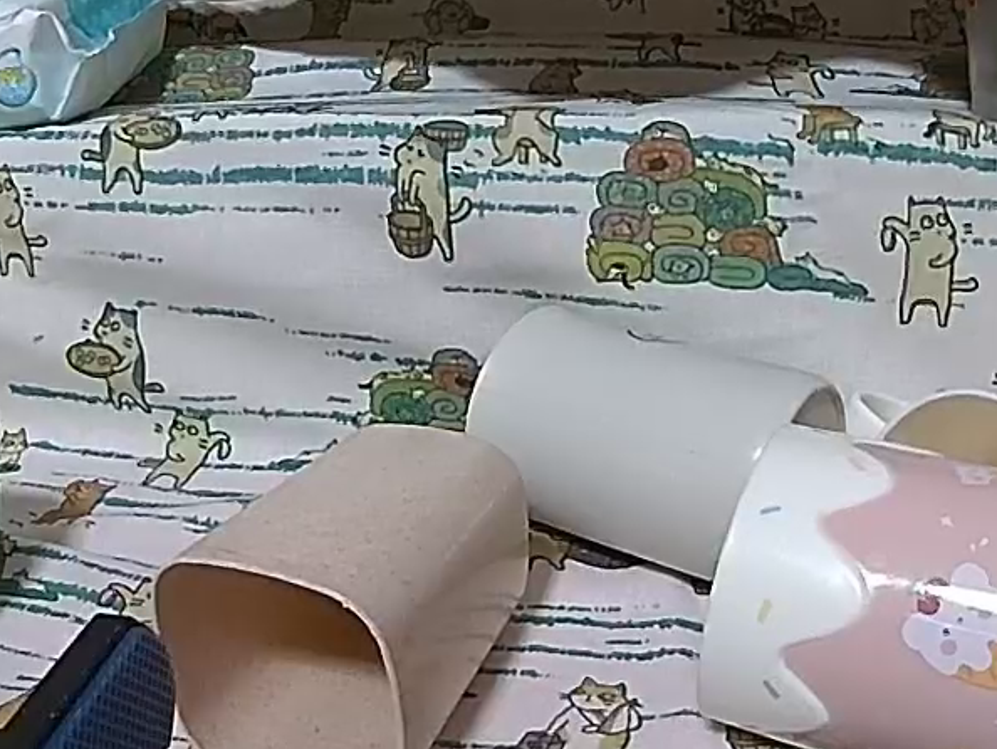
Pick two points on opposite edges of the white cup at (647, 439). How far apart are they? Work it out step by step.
Physical span ≈ 7.3 cm
Opposite edges: (617, 550), (675, 342)
Apparent span = √((675 - 617)² + (550 - 342)²) = 216 px
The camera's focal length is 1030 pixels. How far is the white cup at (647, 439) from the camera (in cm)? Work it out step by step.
Depth = focal length · physical span / apparent span = 1030 · 7.3 / 216 = 34.8 cm
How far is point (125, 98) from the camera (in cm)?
47.0
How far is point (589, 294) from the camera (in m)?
0.404
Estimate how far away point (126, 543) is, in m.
0.358
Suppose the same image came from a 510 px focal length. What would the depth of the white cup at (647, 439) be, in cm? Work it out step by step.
Depth = focal length · physical span / apparent span = 510 · 7.3 / 216 = 17.2 cm
